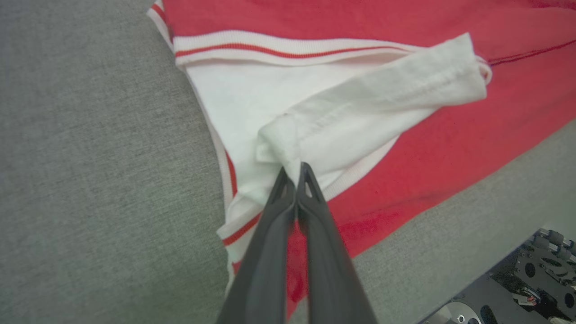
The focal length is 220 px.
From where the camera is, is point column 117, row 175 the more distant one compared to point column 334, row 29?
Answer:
nope
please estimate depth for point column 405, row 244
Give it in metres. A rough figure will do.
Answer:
about 0.13m
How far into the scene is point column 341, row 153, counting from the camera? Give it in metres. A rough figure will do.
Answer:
about 0.12m
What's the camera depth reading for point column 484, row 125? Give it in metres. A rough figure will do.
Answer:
about 0.15m
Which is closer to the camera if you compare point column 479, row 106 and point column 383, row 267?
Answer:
point column 383, row 267
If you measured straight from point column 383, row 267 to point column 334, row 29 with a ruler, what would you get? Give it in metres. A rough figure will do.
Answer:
about 0.15m
